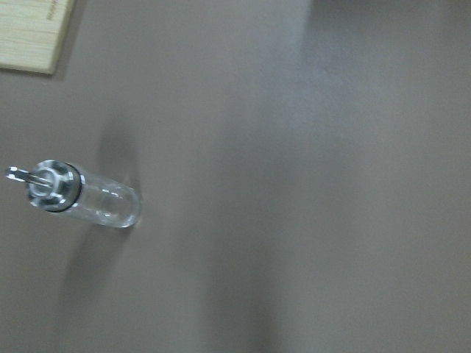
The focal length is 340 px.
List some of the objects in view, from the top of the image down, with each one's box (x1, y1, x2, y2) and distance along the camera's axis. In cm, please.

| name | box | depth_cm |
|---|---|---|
| wooden cutting board | [0, 0, 74, 74] | 57.3 |
| clear glass bottle | [6, 160, 141, 228] | 33.9 |

